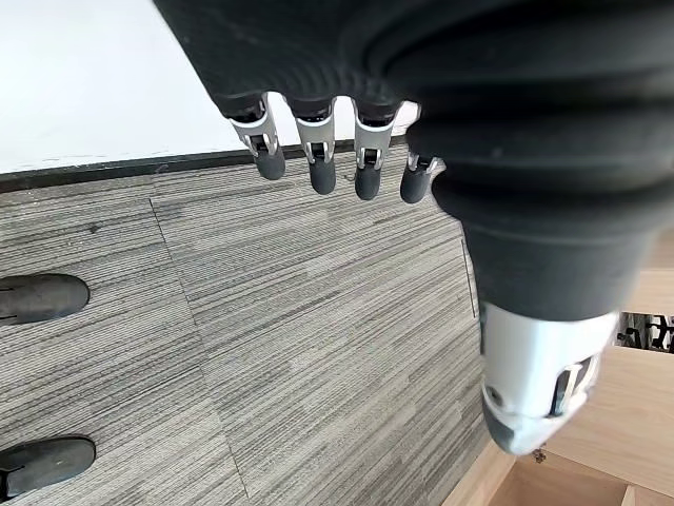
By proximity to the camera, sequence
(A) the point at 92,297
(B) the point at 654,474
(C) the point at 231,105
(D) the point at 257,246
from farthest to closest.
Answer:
(B) the point at 654,474, (D) the point at 257,246, (A) the point at 92,297, (C) the point at 231,105

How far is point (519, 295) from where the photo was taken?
6.3 cm

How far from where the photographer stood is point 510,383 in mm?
75

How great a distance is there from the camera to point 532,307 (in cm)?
6.3

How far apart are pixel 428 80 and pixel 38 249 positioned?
595 millimetres

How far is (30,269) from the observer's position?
44.8 centimetres

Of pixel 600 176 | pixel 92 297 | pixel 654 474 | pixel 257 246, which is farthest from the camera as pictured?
pixel 654 474

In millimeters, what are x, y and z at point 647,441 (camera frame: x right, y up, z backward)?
(897, -500, -963)

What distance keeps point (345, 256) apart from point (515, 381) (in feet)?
2.485

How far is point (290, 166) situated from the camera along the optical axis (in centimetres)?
73.1

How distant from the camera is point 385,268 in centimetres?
92.4

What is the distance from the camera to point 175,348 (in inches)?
22.33

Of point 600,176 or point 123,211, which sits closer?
point 600,176

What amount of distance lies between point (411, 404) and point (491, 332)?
101.7 centimetres

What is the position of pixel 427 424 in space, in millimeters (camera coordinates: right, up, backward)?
(265, -486, -1053)

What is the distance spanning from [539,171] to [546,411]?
54mm

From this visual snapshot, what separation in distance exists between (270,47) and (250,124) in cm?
6.7

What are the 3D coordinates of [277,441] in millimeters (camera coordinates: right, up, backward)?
(-140, -354, -691)

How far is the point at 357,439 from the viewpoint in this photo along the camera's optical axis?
33.27 inches

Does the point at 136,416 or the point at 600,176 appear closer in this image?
the point at 600,176

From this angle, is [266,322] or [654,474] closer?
[266,322]

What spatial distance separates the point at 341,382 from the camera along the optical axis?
0.810m

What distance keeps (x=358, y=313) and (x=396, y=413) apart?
0.337m
